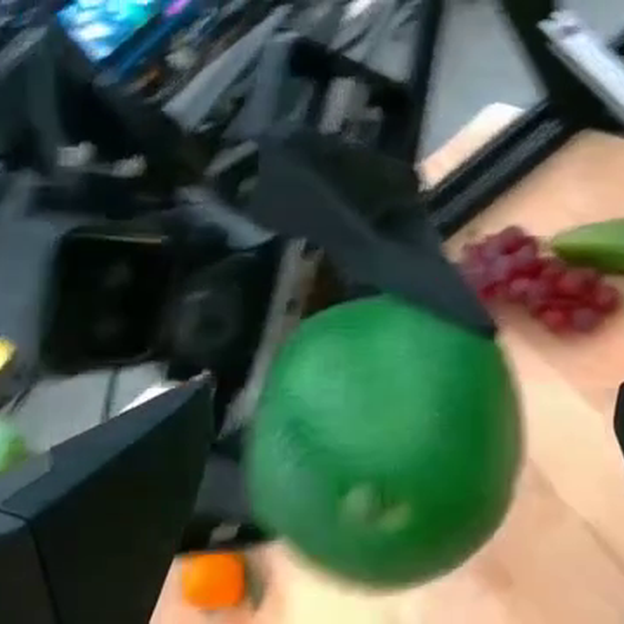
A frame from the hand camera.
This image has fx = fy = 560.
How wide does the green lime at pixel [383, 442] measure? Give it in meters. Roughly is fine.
around 0.06 m
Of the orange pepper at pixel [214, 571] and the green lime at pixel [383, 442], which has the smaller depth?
the green lime
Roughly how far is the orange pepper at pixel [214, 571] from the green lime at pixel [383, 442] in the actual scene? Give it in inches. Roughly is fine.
around 13 in
